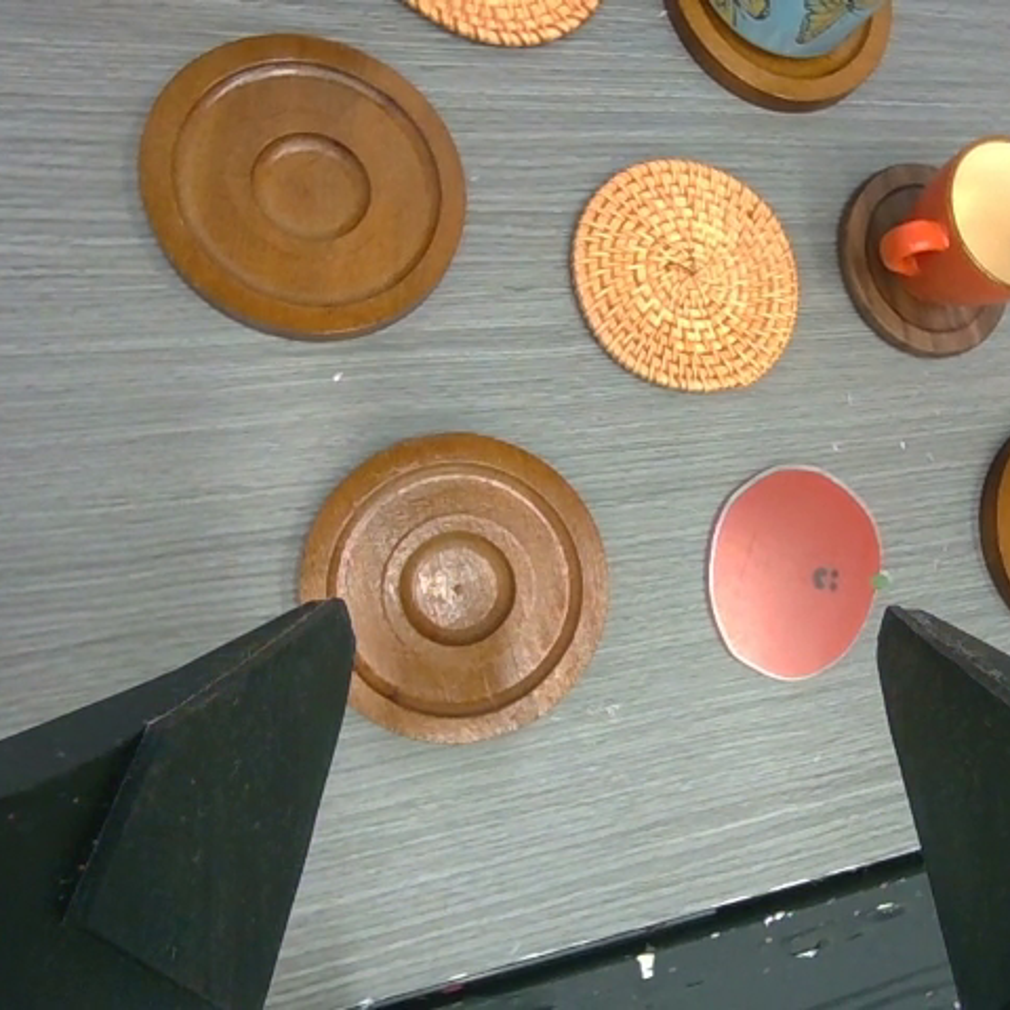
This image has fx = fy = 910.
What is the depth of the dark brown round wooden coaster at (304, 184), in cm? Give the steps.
Actual size ≈ 10.8 cm
Opposite edges: (142, 187), (463, 187)
Apparent size = 463 − 142 = 321 px
Distance from the camera = focal length × actual size / apparent size = 910 × 10.8 / 321 = 30.6 cm
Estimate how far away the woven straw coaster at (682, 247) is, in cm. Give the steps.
Actual size ≈ 9.5 cm
Opposite edges: (684, 160), (684, 388)
Apparent size = 388 − 160 = 228 px
Distance from the camera = focal length × actual size / apparent size = 910 × 9.5 / 228 = 37.9 cm
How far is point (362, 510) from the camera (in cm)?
31.3
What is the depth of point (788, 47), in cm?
37.7
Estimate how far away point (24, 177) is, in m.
0.298
